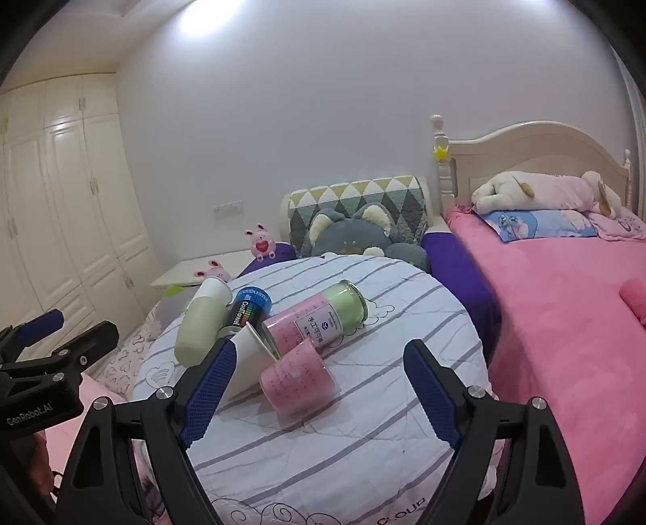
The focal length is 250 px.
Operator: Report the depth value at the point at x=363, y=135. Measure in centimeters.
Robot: 110 cm
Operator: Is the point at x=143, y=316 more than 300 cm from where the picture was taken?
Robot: Nope
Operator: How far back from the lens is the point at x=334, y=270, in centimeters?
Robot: 54 cm
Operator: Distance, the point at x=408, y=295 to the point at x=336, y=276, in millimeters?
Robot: 163 mm
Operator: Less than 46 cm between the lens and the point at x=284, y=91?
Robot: Nope
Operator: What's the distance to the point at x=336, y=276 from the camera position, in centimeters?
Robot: 51 cm
